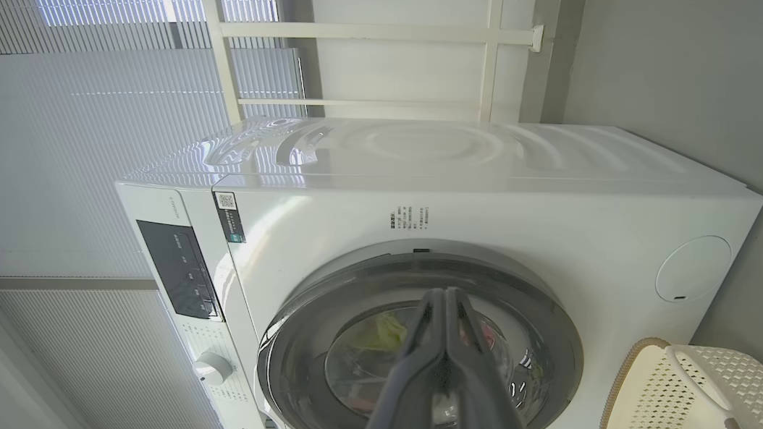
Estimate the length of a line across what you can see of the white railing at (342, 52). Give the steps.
Actual span: about 73.3 cm
Edge pixels: (213, 52), (496, 52)
Span in the image = 496 - 213 = 283 px
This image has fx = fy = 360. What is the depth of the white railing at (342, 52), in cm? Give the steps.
Distance from the camera = focal length * actual span / span in the image = 360 * 73.3 / 283 = 93.2 cm
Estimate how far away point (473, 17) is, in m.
0.969
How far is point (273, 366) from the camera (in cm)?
45.7
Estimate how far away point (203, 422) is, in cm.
170.8
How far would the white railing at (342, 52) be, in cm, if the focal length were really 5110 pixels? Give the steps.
Distance from the camera = focal length * actual span / span in the image = 5110 * 73.3 / 283 = 1323.5 cm
